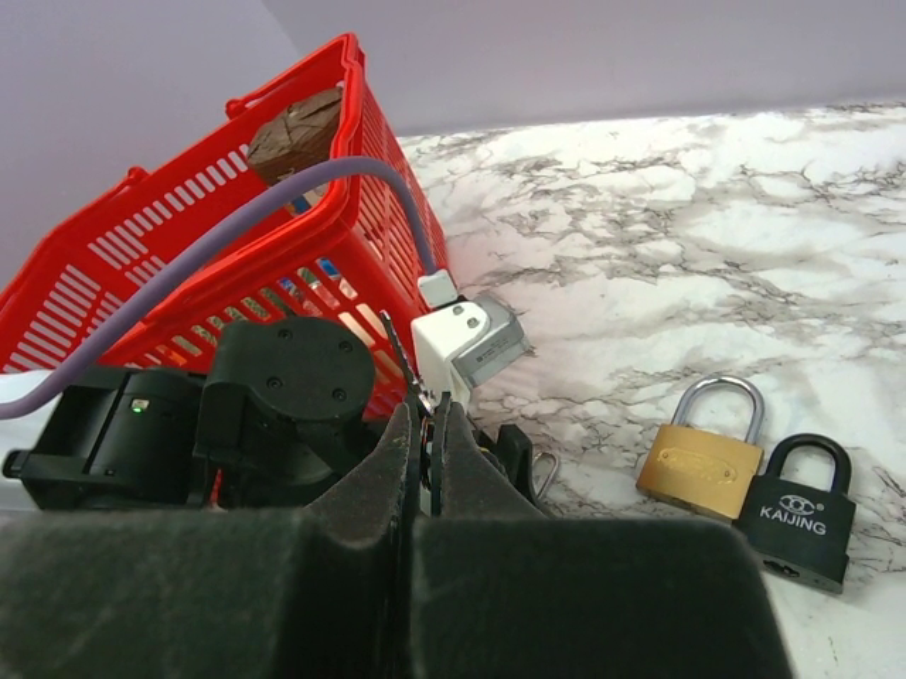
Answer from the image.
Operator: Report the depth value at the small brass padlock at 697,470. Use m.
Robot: about 0.355 m
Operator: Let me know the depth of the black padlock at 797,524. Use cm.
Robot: about 30.2 cm
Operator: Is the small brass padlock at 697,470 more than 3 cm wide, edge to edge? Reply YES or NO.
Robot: YES
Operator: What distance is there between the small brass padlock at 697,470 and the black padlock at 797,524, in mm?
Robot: about 65 mm
